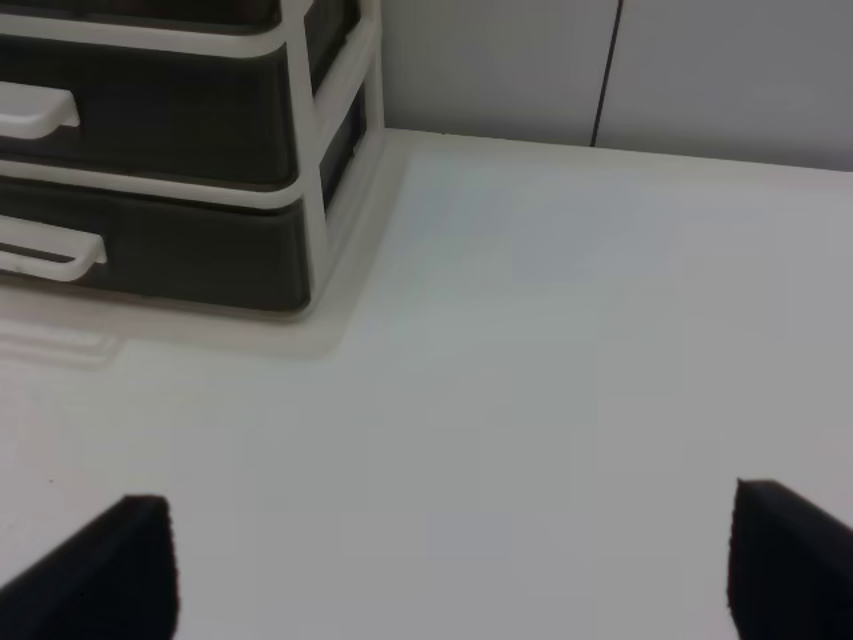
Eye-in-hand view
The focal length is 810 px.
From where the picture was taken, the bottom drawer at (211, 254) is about 0.477 m away.
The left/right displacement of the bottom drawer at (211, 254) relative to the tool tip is 0.119 m left.
